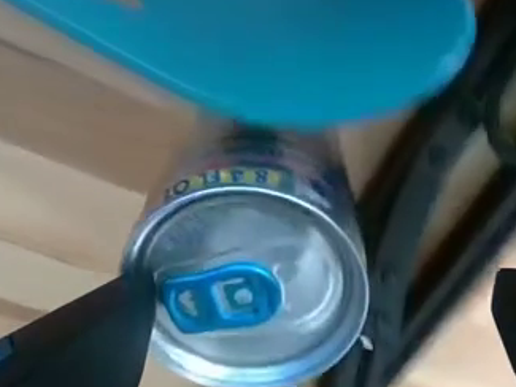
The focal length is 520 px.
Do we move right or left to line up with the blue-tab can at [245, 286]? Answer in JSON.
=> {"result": "left"}
